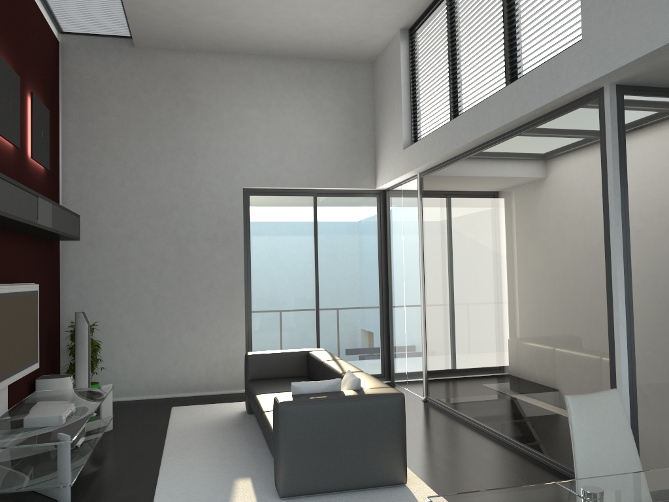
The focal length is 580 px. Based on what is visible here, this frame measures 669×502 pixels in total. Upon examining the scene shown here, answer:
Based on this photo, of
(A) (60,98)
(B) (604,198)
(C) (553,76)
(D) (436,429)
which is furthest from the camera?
(A) (60,98)

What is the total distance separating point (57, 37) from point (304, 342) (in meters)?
4.98

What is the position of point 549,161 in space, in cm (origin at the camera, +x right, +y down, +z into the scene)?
(163, -68, 440)

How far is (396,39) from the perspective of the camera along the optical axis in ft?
23.7

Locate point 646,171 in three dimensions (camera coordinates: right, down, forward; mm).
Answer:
(2041, -519, 3790)

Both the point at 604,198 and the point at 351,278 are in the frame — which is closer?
the point at 604,198

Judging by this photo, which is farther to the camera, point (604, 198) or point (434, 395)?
point (434, 395)

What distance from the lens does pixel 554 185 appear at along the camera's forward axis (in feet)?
14.3

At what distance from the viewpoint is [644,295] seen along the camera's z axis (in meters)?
3.75

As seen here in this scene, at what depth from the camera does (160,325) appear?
739 cm

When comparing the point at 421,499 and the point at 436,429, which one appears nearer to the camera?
the point at 421,499

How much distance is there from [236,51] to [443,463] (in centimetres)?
576

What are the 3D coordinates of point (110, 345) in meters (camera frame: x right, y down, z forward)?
(-2.80, 1.18, 7.24)

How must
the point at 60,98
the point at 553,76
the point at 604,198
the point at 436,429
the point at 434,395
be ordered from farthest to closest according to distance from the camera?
the point at 60,98 → the point at 434,395 → the point at 436,429 → the point at 553,76 → the point at 604,198

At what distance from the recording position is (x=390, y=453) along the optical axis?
404 centimetres

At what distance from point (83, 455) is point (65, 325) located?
118 inches

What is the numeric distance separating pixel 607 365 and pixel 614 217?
3.18 feet

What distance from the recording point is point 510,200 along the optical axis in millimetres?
4949

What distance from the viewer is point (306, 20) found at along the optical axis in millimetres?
6810

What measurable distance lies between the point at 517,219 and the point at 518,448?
192 centimetres

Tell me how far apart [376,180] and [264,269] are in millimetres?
1993

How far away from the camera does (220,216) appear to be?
25.0 feet

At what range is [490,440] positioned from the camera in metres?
5.18
